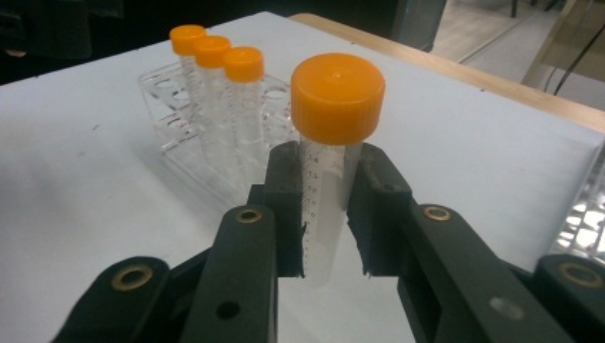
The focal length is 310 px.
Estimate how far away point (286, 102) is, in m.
0.225
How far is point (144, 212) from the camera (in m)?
0.237
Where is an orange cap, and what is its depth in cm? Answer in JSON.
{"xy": [337, 80], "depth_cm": 6.0}
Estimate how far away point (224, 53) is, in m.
0.165
